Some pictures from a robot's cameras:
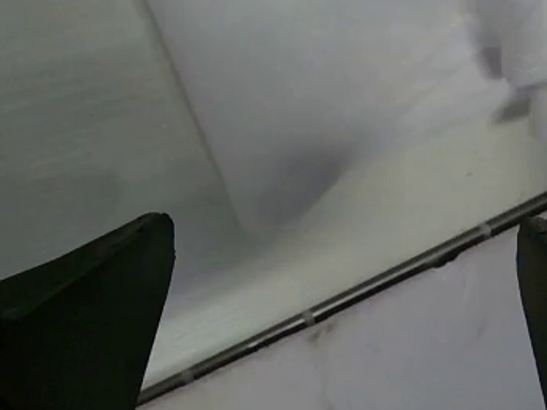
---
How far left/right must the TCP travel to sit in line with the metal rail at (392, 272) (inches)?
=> Right: 0.7 inches.
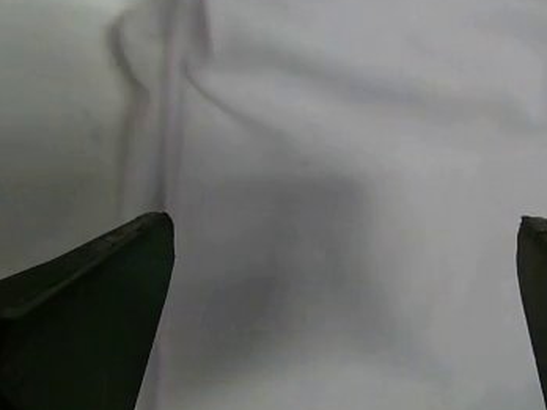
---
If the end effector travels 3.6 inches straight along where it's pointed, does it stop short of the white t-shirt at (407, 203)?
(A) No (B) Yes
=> A
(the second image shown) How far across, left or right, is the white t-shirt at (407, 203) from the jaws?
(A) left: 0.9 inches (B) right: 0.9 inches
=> B
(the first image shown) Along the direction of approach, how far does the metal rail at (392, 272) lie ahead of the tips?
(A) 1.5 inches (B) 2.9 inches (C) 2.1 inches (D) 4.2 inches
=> C
